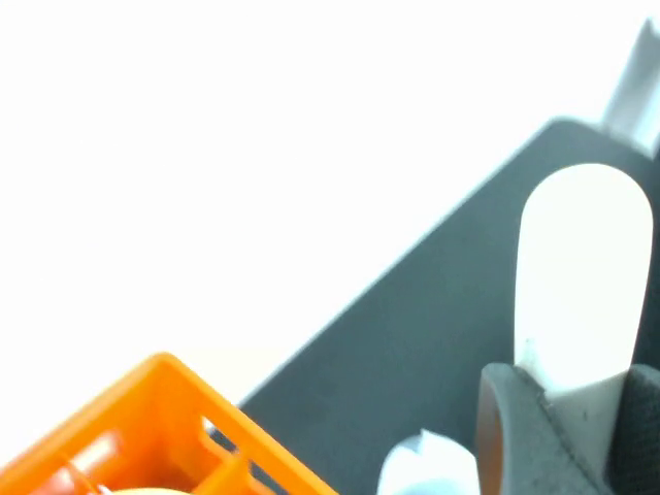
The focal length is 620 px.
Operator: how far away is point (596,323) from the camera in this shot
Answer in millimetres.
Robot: About 115 mm.
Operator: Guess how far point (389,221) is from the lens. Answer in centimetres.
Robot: About 52.9 cm.
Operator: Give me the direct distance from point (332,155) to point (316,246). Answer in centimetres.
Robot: About 7.9 cm.
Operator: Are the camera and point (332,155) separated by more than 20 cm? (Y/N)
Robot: Y.
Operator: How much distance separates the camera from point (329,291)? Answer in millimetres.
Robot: About 508 mm.
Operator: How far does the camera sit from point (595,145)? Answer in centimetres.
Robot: About 76.0 cm.
